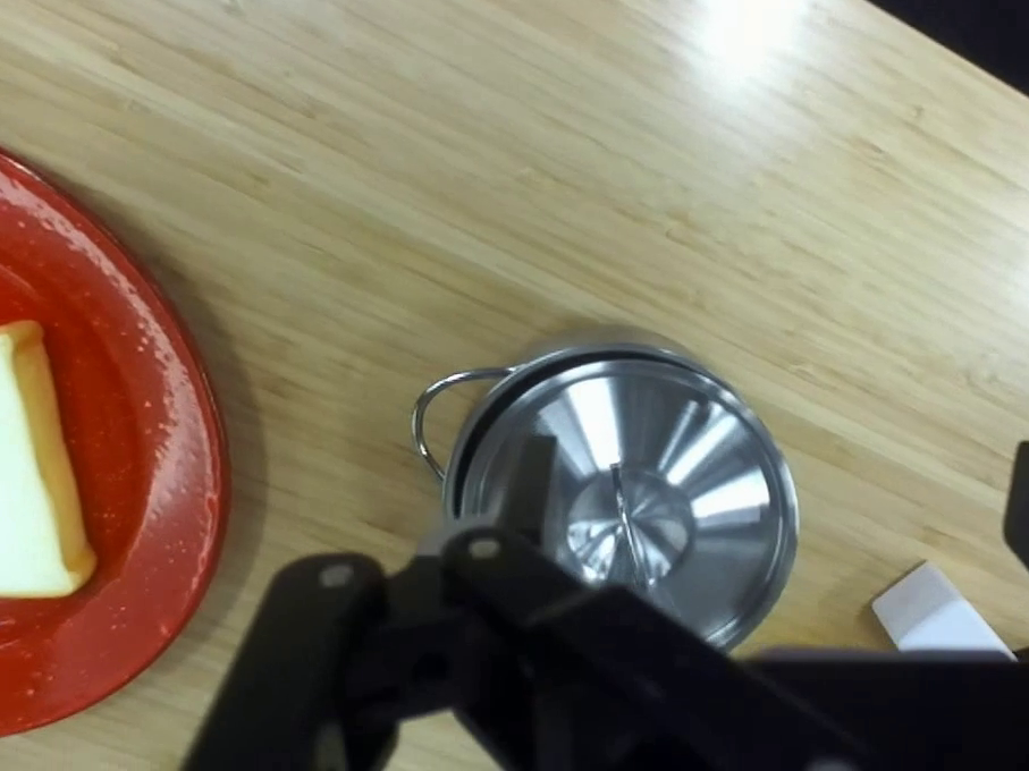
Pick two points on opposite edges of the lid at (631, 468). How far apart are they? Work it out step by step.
Physical size ≈ 12.6 cm
Edge pixels: (506, 406), (795, 550)
Apparent size = √((795 - 506)² + (550 - 406)²) = 323 px
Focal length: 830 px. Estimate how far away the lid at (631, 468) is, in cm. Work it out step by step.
Distance = focal length · physical size / apparent size = 830 · 12.6 / 323 = 32.4 cm
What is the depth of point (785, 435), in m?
0.35
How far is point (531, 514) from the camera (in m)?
0.13
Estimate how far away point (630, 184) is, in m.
0.32
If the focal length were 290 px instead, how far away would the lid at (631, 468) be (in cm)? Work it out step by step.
Distance = focal length · physical size / apparent size = 290 · 12.6 / 323 = 11.3 cm
